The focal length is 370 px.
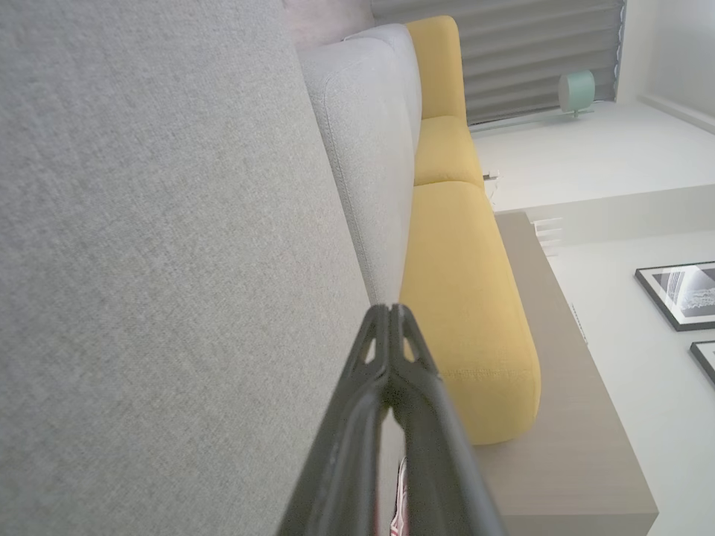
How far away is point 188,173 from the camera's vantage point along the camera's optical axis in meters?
0.191

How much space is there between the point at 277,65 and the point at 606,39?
3.893 metres

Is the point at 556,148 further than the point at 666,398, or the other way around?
the point at 556,148

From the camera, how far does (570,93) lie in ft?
9.156

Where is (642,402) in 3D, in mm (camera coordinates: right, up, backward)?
(992, -469, -1152)

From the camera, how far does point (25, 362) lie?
0.389ft

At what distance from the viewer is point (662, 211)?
1.796 meters

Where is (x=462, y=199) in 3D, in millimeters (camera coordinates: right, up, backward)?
(430, 280, -1465)

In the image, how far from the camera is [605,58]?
3.048m

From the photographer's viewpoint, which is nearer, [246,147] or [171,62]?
[171,62]

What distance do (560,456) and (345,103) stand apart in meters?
0.953

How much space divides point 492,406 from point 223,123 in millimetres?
805

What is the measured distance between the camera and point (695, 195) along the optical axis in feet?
5.643

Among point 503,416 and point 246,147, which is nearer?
point 246,147

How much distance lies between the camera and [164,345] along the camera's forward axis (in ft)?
0.546

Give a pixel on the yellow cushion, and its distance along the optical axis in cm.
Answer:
(461, 298), 95.8 cm

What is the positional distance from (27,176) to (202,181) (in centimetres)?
8.2

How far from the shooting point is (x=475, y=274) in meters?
1.033
